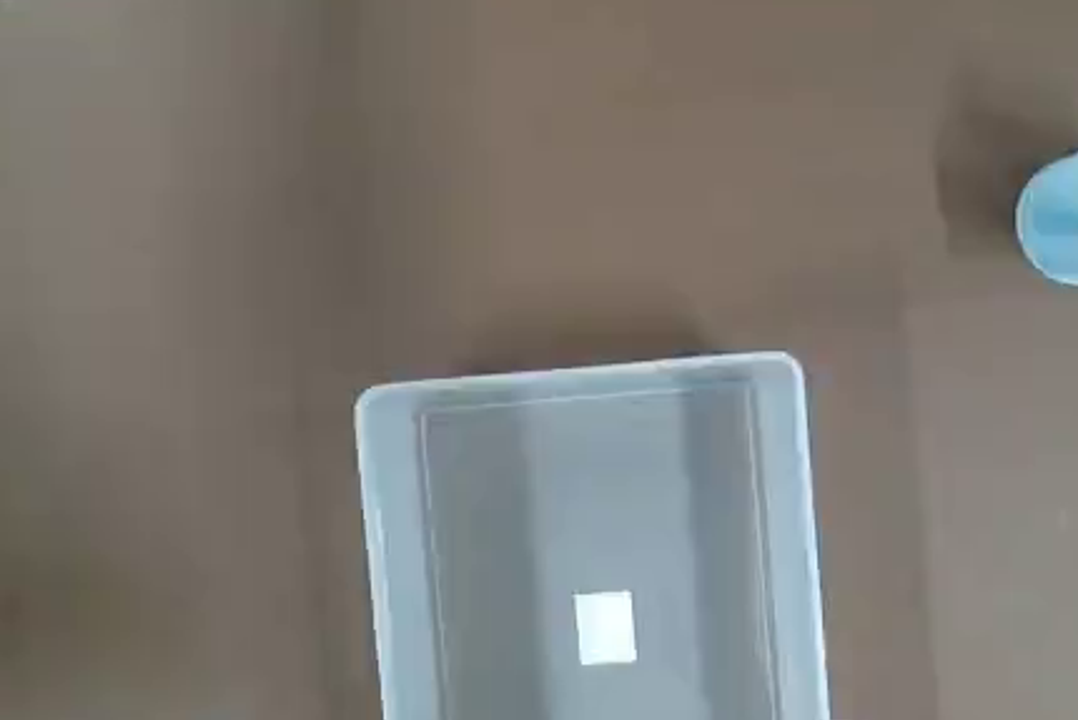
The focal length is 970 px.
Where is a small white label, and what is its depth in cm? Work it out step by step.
Location: (605, 620)
Edges: (602, 592), (608, 664)
Size in the image = sqrt((608 - 602)**2 + (664 - 592)**2) = 72 px
True size ~ 4.6 cm
Depth = focal length * true size / size in the image = 970 * 4.6 / 72 = 62.0 cm
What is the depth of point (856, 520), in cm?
60.4
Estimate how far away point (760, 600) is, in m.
0.608
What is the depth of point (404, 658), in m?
0.550
